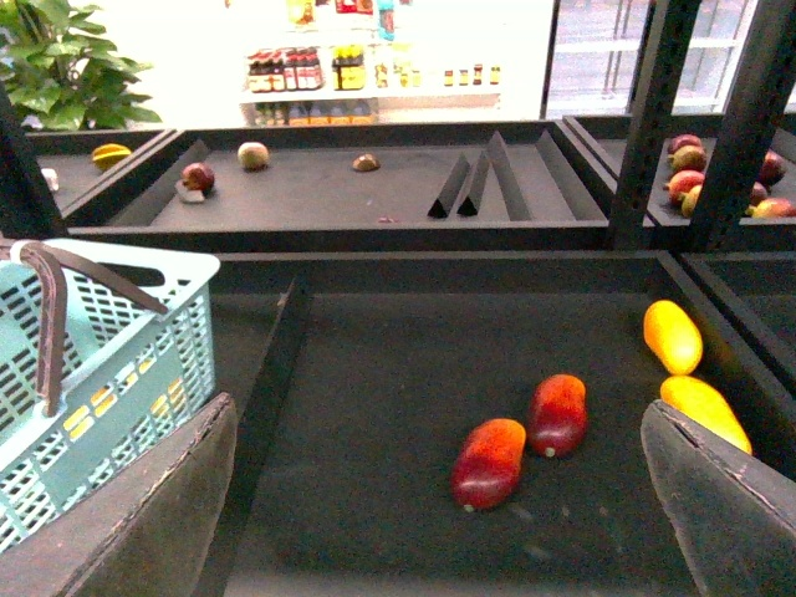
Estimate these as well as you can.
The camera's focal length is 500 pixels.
The handle near (47, 261) sits on which side of the fingers, left or right?

Left

Ignoring left-right and up-down, how far ahead of the fingers along the gripper's pointing direction is the handle near (47, 261)?

24.2 centimetres

